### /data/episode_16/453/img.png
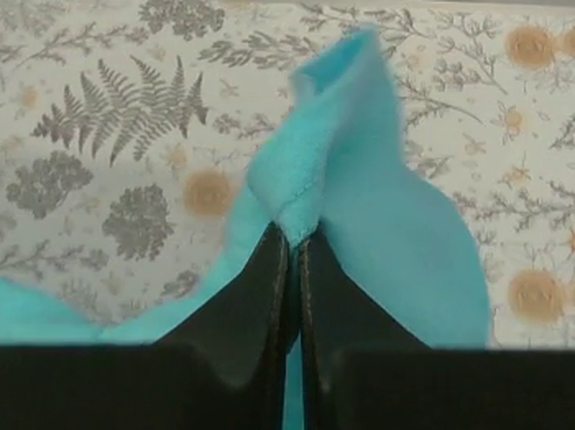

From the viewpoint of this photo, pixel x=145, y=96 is 55 centimeters away.
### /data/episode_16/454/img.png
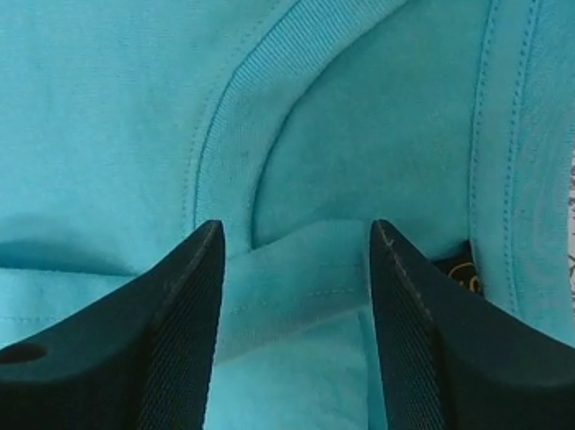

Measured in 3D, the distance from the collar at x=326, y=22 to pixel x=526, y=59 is 4 centimeters.
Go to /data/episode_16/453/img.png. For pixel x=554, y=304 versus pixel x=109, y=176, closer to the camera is pixel x=554, y=304.
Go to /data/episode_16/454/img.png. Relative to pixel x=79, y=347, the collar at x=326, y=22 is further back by 6 centimeters.
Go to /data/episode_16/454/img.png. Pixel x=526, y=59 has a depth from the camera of 14 centimeters.
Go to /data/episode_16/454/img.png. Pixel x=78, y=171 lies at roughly 18 centimeters from the camera.
